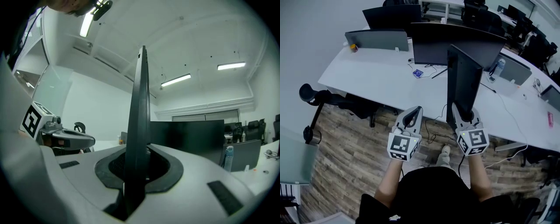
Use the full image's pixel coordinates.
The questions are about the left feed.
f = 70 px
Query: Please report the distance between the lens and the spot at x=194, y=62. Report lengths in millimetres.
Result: The depth is 1763 mm.
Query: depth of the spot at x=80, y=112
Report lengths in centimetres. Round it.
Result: I'd say 149 cm.
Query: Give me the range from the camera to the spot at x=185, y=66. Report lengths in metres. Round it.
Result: The spot at x=185, y=66 sits about 2.08 m away.
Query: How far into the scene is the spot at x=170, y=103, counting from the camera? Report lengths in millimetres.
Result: About 3738 mm from the camera.
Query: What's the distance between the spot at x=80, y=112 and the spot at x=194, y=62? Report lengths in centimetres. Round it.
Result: About 426 cm, straight-line.
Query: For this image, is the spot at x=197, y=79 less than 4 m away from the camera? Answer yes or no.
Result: yes
